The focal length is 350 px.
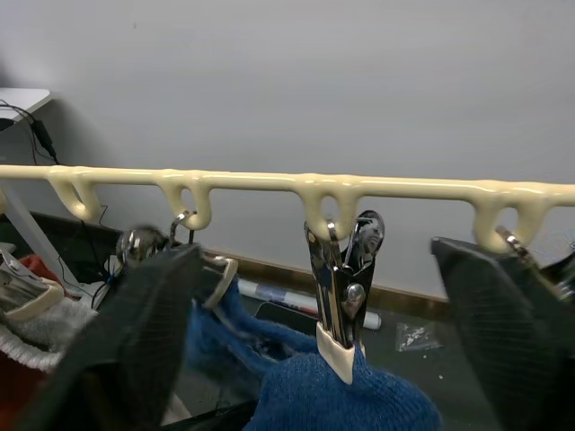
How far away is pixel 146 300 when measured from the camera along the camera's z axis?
70 mm

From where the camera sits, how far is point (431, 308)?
921 mm

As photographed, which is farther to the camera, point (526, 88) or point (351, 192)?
point (526, 88)

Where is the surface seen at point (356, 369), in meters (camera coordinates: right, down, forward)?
(0.025, 0.057, 0.129)

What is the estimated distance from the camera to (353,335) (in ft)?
0.431

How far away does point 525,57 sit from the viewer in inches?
19.90

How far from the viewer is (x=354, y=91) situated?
0.602 m

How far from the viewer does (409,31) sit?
20.60 inches

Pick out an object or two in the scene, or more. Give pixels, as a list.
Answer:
- silver clip (340,286)

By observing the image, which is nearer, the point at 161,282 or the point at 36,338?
the point at 161,282

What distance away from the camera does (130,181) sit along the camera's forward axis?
131 mm

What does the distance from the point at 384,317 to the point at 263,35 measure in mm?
760

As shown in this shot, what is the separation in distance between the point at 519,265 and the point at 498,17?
553 mm

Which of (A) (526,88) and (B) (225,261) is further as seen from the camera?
(A) (526,88)

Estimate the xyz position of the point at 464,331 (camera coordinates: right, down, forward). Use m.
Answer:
(0.044, 0.029, 0.087)

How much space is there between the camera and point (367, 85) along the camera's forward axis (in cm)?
59.0

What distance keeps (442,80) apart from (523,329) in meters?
0.574

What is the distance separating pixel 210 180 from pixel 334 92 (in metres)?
0.538
